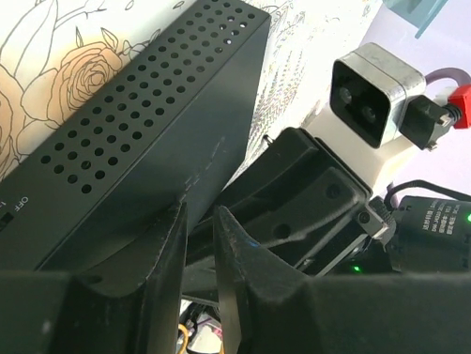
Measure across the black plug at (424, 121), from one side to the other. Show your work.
Real size ≈ 2.1 cm
Edge pixels: (410, 139), (438, 105)
Size in pixels = √((438 − 410)² + (139 − 105)²) = 44 px
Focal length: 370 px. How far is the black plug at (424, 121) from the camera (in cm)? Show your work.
Depth = focal length × real size / size in pixels = 370 × 2.1 / 44 = 17.7 cm
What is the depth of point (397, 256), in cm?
23.8
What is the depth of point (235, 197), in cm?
20.3
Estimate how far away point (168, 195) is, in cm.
13.2
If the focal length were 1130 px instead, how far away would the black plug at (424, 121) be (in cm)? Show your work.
Depth = focal length × real size / size in pixels = 1130 × 2.1 / 44 = 53.9 cm
